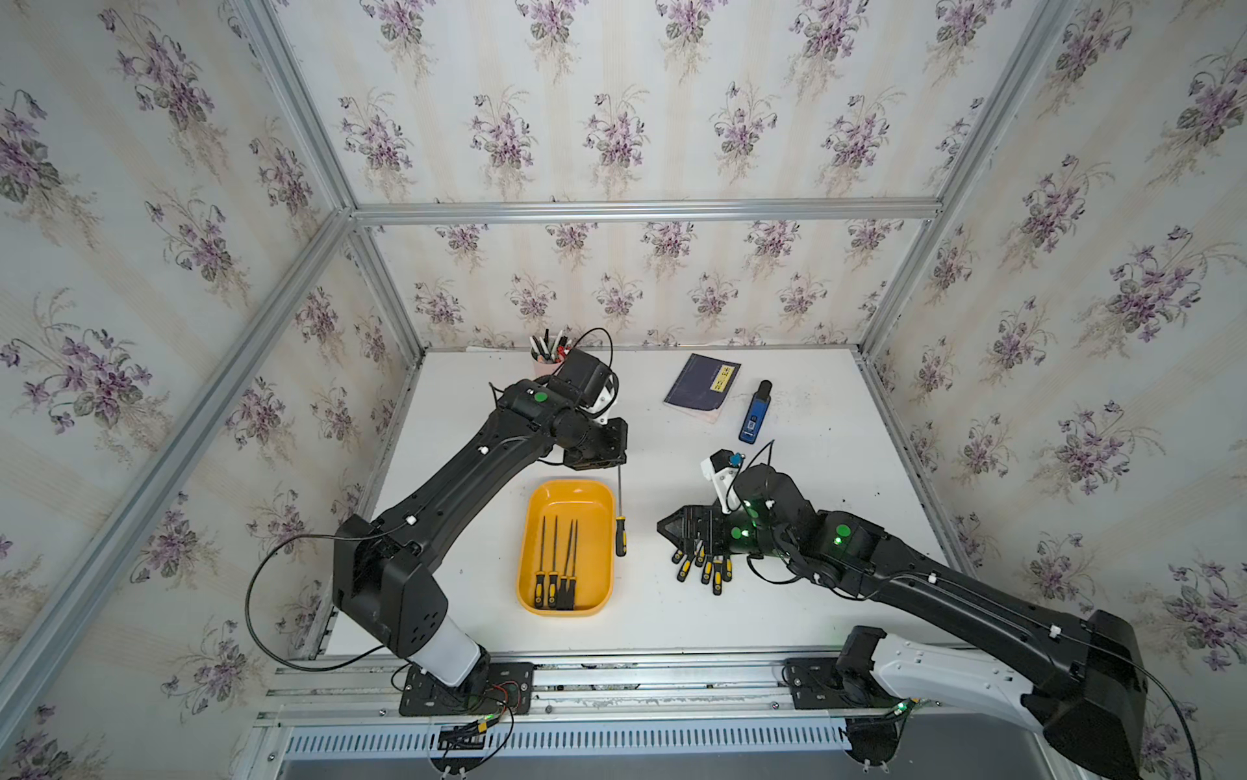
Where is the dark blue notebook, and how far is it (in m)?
(700, 392), 1.124 m
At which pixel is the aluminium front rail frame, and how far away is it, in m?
(660, 721), 0.727 m
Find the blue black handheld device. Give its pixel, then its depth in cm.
(749, 431), 103.5 cm
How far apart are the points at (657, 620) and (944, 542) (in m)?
0.590
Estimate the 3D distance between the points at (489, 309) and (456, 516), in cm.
80.4
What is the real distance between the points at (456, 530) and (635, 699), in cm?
47.0
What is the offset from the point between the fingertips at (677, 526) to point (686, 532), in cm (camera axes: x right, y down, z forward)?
0.1, -2.1, -9.9
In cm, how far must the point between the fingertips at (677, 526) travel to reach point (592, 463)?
17.5
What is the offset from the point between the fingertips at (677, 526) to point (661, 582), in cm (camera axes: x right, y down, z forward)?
-1.7, 13.2, 11.5
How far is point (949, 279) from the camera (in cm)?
98.7
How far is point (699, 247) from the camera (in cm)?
106.3
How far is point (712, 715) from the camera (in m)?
0.729
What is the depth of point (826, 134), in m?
0.888
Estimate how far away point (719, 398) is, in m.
1.098
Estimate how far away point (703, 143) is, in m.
0.901
